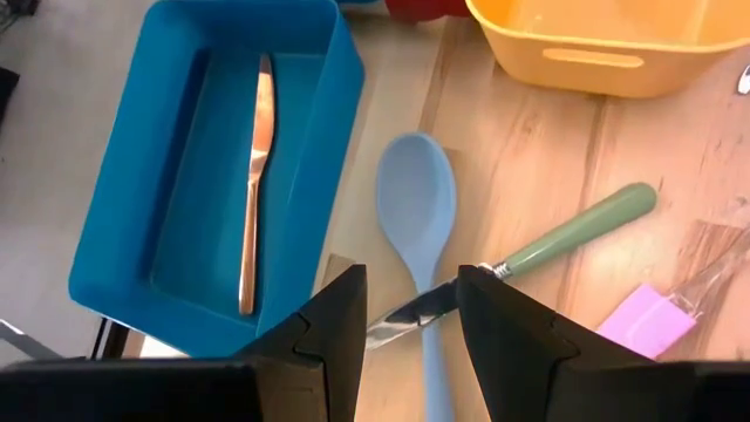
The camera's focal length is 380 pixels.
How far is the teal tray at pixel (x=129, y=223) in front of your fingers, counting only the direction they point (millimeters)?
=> Roughly 207 mm ahead of the tips.
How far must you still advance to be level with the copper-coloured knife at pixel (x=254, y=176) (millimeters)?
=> Close to 216 mm.
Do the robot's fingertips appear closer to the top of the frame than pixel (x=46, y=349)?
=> Yes.
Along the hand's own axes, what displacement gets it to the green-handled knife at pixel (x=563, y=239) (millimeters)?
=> The fingertips will meet the green-handled knife at pixel (x=563, y=239) after a gripper-frame move of 105 mm right, 40 mm down and 121 mm forward.
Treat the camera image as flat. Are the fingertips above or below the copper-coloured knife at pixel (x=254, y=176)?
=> The fingertips appear below the copper-coloured knife at pixel (x=254, y=176) in the camera image.
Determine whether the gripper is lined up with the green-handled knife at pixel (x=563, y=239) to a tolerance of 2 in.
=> no
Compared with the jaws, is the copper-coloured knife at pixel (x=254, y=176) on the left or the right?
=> Going by the photo, left.
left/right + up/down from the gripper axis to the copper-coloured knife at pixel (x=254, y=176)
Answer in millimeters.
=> The gripper should go 115 mm left and 24 mm down.
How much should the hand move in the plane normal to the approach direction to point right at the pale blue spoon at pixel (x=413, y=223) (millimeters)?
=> In the tool frame, pointing the fingers straight at the pale blue spoon at pixel (x=413, y=223) calls for a shift of 13 mm right and 40 mm down.
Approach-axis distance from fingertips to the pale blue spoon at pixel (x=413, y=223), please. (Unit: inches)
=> About 5.8 in, forward only.
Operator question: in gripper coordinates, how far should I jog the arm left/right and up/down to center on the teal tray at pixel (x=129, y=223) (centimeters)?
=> In the end effector's frame, pointing the fingers straight at the teal tray at pixel (x=129, y=223) calls for a shift of 22.7 cm left and 6.3 cm down.
